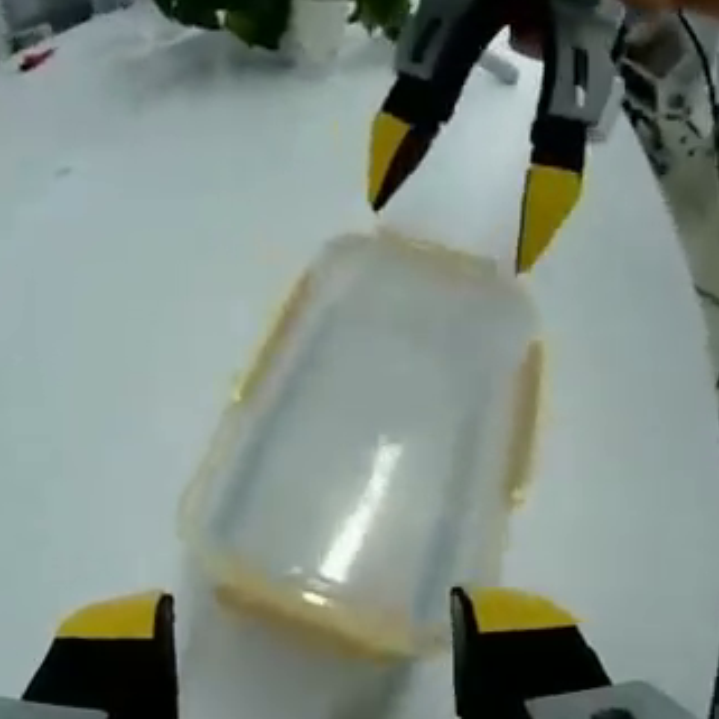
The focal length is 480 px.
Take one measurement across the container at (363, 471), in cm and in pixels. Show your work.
Actual size ≈ 16.2 cm
Opposite edges: (239, 384), (521, 496)
Apparent size = √((521 − 239)² + (496 − 384)²) = 303 px
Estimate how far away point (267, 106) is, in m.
0.466
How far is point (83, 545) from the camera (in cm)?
19.8
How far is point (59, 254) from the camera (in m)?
0.309
